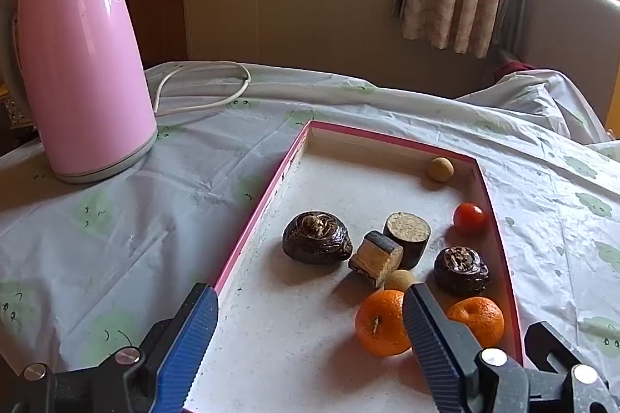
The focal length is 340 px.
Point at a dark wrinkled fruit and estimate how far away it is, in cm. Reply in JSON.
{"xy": [315, 238], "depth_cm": 22.8}
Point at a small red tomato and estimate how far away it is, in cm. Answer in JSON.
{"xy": [469, 218], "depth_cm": 26.8}
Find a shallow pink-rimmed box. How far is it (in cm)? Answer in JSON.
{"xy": [287, 373], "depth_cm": 17.7}
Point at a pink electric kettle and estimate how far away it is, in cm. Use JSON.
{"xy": [68, 53], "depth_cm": 23.7}
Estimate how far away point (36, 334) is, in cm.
17.2
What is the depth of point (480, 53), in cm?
95.8
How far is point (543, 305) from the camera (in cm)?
22.1
